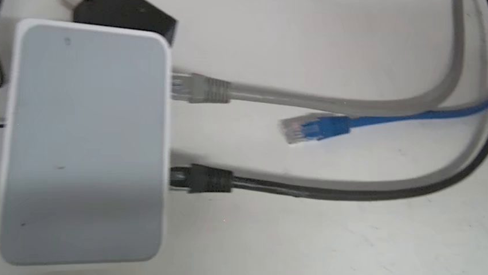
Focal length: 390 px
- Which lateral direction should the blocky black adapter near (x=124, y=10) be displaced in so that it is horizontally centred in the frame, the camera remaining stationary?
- Right
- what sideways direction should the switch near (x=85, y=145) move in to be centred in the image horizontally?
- Right
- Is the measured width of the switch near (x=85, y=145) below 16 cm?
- Yep
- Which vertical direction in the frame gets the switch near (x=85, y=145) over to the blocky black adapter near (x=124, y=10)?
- Up
